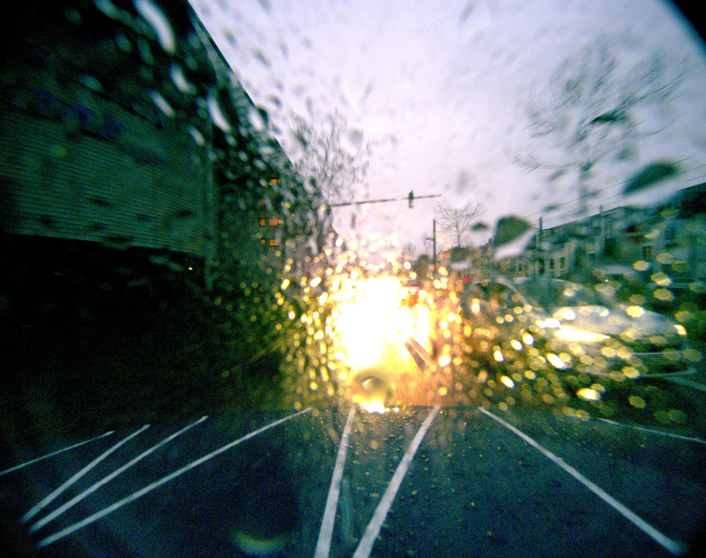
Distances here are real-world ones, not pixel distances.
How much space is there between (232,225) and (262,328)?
108ft

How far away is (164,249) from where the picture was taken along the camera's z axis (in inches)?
687

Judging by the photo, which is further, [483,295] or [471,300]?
[471,300]

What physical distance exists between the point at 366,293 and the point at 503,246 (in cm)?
2559

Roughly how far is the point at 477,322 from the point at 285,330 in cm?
521

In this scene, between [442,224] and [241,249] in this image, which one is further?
[241,249]

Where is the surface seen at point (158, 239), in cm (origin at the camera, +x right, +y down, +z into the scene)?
(-1354, -295, 1714)

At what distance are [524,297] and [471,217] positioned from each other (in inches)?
698

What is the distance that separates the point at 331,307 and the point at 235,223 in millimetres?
27776

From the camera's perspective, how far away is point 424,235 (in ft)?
114

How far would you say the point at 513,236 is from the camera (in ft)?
249

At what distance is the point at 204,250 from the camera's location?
21834 millimetres

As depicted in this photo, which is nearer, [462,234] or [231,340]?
[231,340]

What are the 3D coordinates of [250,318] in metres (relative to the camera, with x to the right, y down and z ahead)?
(-3.99, 1.41, 9.54)

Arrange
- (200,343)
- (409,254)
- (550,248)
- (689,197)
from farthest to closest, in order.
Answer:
(550,248) → (409,254) → (689,197) → (200,343)

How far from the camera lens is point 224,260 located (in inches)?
1400

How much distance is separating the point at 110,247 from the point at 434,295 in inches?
968

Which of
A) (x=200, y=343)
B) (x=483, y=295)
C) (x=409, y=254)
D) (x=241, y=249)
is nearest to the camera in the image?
(x=483, y=295)

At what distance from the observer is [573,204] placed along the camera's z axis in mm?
7901

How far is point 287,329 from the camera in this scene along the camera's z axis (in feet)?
24.8

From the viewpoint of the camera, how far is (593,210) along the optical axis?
25.2 ft

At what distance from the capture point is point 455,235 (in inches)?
913

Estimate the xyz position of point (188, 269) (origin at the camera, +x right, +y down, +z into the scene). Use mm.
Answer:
(-14716, -1089, 21979)
